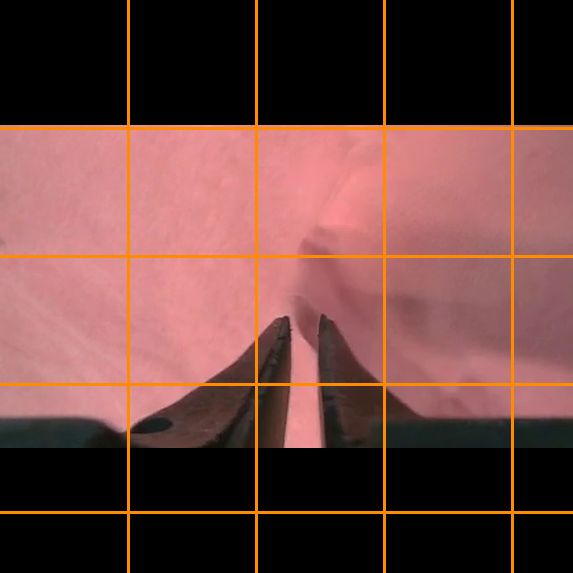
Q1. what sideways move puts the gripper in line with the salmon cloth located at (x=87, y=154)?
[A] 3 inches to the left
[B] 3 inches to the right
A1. [A]

